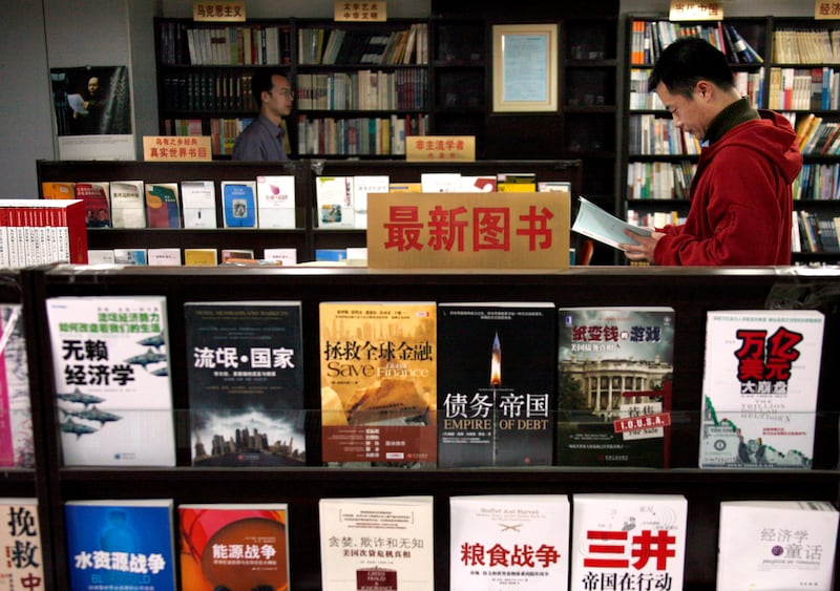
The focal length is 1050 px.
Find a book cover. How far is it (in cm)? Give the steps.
Position in the image: (111, 380)
Edges: (99, 296), (126, 464)
Apparent size = √((126 - 99)² + (464 - 296)²) = 170 px
Physical size ≈ 23.8 cm
Depth = focal length × physical size / apparent size = 1050 × 23.8 / 170 = 147.0 cm
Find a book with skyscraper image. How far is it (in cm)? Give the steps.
Position in the image: (245, 383)
Edges: (238, 301), (251, 465)
Apparent size = √((251 - 238)² + (465 - 301)²) = 165 px
Physical size ≈ 23.1 cm
Depth = focal length × physical size / apparent size = 1050 × 23.1 / 165 = 147.0 cm
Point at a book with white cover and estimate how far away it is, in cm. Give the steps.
Position in the image: (760, 387)
Edges: (750, 467), (771, 310)
Apparent size = √((771 - 750)² + (467 - 310)²) = 158 px
Physical size ≈ 22.1 cm
Depth = focal length × physical size / apparent size = 1050 × 22.1 / 158 = 146.9 cm
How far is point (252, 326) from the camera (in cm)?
145.6
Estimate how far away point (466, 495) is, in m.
1.527
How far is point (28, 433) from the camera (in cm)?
146.8
